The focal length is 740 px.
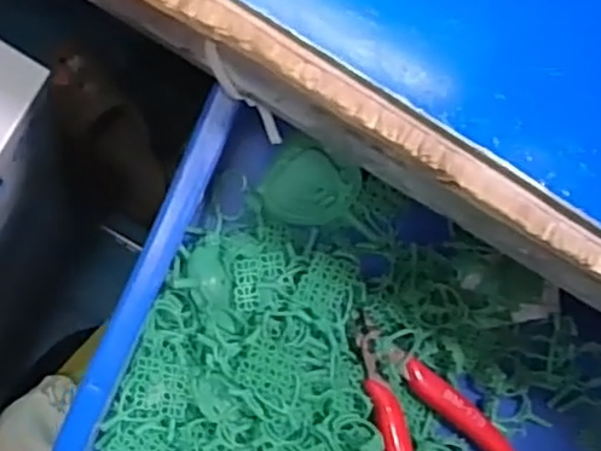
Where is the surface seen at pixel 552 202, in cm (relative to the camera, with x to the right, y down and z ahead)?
(8.2, -0.6, 27.0)

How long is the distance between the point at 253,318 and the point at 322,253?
47 mm

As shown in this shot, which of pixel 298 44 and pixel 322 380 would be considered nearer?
pixel 298 44

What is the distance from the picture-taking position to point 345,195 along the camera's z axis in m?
0.378

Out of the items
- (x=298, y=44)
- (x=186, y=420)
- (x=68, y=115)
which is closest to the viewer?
(x=298, y=44)

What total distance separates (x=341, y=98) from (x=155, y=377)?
164 millimetres

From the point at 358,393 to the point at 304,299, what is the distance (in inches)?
2.10

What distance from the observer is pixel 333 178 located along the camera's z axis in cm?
37.6

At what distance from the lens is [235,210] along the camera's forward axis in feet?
1.219

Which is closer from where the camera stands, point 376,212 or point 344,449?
point 344,449

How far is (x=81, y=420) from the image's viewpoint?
0.999ft

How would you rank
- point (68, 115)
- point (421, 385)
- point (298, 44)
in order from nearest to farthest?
point (298, 44)
point (421, 385)
point (68, 115)

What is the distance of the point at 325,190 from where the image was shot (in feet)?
1.239

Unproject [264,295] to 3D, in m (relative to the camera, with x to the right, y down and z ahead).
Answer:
(-0.018, 0.035, 0.365)

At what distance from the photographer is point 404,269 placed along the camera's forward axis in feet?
1.270

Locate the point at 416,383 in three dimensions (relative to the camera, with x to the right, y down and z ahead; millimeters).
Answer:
(58, 81, 386)

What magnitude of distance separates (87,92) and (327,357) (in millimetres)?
637

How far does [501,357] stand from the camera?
405 mm

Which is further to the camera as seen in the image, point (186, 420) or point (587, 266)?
point (186, 420)

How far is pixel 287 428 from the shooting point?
353 mm

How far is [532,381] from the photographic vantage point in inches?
15.68

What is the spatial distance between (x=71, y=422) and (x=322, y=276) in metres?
0.140

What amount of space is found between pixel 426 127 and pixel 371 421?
0.163 metres
